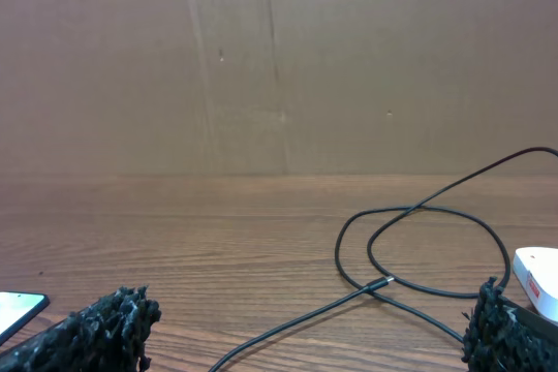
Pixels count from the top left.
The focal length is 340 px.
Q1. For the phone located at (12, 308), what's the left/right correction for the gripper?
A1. 12.9 in to the left

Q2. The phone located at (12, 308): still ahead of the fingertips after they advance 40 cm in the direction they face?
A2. no

